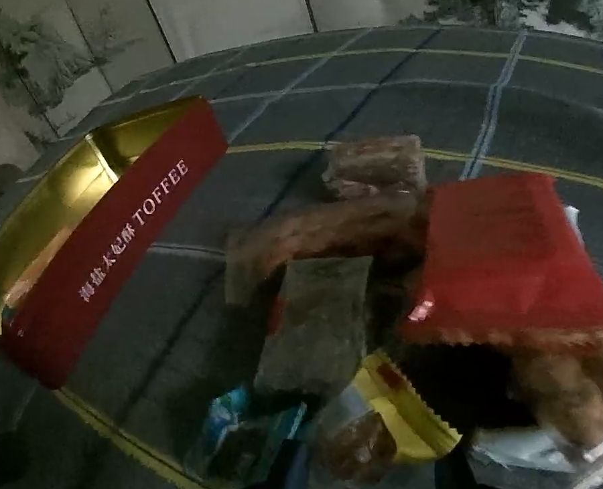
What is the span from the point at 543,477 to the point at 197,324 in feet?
0.547

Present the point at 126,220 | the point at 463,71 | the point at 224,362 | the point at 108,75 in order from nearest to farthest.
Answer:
the point at 224,362 < the point at 126,220 < the point at 463,71 < the point at 108,75

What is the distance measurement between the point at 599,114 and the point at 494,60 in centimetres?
15.4

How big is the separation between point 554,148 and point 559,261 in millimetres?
160

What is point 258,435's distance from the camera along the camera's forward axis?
0.418ft

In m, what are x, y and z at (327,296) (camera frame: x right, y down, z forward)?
(0.010, 0.019, 0.152)

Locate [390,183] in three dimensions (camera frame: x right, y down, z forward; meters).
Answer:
(0.046, -0.033, 0.213)

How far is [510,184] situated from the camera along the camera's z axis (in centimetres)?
15.8

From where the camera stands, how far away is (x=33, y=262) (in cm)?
24.8

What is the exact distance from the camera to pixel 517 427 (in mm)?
104

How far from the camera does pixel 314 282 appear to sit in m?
0.159

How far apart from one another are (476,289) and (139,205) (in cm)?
22.3

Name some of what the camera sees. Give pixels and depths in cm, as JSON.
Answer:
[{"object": "red packet", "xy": [505, 261], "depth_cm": 11.1}, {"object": "dark packet", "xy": [317, 328], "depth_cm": 14.2}, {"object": "yellow packet", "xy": [378, 435], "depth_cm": 10.0}]

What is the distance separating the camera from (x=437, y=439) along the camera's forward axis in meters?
0.095

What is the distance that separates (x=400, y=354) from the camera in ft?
0.502

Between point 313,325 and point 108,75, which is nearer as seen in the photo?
point 313,325

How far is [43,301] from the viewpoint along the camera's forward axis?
19.8 centimetres

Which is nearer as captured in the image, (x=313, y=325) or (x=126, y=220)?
(x=313, y=325)
